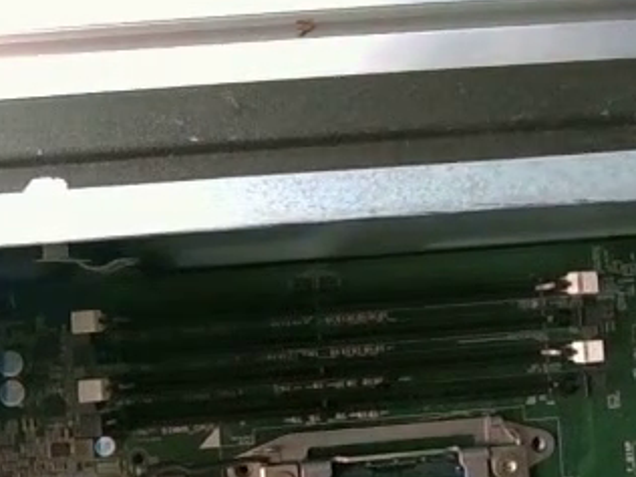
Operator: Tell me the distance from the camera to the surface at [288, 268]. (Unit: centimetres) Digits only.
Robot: 25.2
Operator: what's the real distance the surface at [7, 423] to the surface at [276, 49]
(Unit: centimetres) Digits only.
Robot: 15.4
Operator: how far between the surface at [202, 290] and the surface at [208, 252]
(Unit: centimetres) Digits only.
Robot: 1.6
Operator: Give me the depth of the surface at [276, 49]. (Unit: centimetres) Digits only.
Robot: 28.7
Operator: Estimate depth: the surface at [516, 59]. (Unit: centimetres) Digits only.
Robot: 28.6
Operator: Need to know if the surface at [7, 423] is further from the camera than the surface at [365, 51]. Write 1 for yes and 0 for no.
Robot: 0
